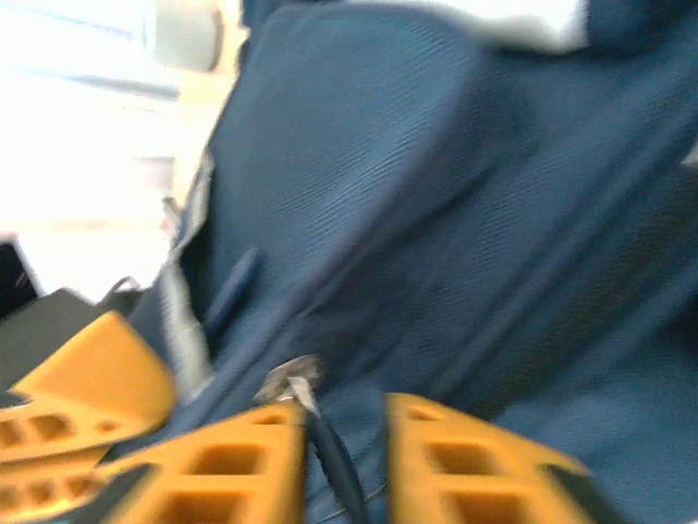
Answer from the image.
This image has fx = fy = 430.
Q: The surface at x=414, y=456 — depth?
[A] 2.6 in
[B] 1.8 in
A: A
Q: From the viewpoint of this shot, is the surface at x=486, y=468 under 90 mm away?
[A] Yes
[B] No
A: A
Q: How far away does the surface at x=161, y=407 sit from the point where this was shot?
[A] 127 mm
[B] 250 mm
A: A
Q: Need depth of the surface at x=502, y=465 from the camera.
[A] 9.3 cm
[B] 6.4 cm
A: B
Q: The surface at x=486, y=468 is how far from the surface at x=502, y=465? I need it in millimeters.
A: 5 mm
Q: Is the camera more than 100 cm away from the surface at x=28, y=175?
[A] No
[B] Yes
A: A
